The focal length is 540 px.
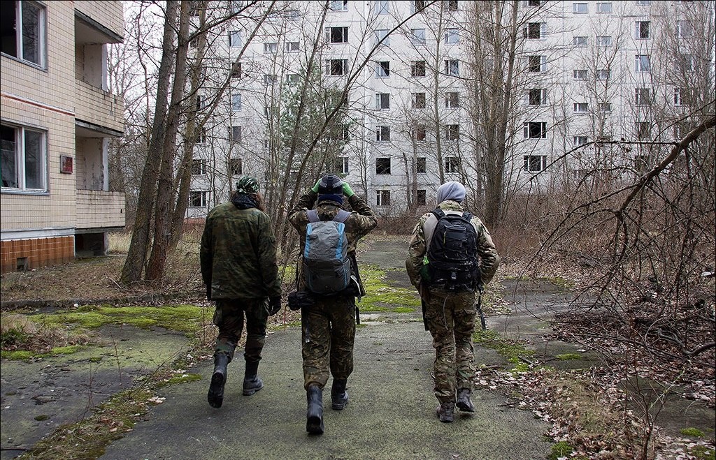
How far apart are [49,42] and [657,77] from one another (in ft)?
80.1

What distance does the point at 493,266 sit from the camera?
491 centimetres

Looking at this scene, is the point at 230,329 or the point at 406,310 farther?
the point at 406,310

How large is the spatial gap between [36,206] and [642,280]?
8.66 m

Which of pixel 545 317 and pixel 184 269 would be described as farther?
pixel 184 269

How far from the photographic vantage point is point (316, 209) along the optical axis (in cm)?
486

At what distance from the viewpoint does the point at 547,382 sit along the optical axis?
17.5ft

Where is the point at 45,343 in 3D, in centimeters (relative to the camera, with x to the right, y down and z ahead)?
(-327, 119, 561)

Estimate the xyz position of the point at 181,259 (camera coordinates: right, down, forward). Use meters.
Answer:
(-4.78, 0.79, 14.50)

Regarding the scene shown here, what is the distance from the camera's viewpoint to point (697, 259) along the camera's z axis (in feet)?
17.3

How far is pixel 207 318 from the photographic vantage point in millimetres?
8633

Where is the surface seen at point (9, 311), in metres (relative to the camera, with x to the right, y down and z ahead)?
(-2.30, 0.54, 3.53)

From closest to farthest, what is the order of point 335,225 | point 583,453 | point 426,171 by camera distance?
point 583,453, point 335,225, point 426,171

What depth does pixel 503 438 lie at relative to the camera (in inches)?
162

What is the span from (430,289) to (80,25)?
818 cm

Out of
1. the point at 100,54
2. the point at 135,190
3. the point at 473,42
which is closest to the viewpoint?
the point at 100,54

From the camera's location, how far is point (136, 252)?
11094 mm

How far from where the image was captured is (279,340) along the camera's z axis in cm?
758

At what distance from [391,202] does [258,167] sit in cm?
1064

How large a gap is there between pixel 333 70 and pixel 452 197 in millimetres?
6914

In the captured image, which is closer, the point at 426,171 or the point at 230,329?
the point at 230,329

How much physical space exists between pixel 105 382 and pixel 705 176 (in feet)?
18.8

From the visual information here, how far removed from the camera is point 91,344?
6.57m
